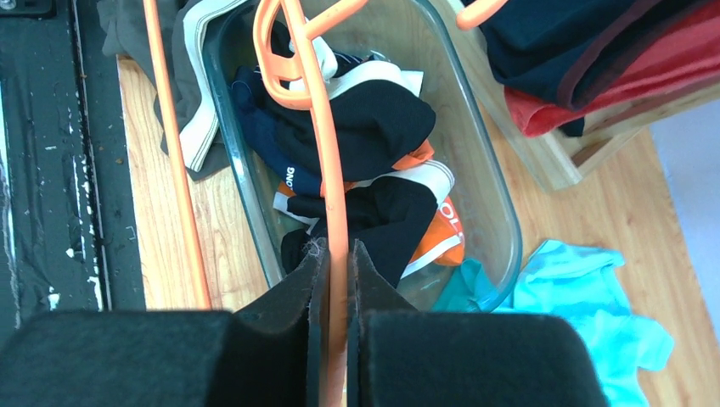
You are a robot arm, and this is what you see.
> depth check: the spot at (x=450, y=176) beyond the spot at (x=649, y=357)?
Nope
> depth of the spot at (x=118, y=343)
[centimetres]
3.2 cm
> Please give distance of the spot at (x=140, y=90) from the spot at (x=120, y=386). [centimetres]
43.0 cm
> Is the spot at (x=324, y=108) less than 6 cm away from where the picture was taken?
Nope
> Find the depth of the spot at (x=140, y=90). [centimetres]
38.2 cm
